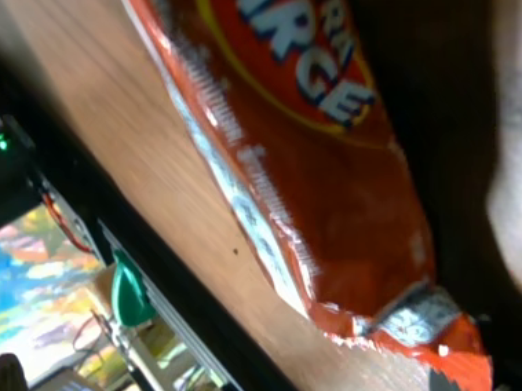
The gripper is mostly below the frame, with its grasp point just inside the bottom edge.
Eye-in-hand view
The long orange chocolate bar wrapper lies roughly 0.068 meters from the fingertips.
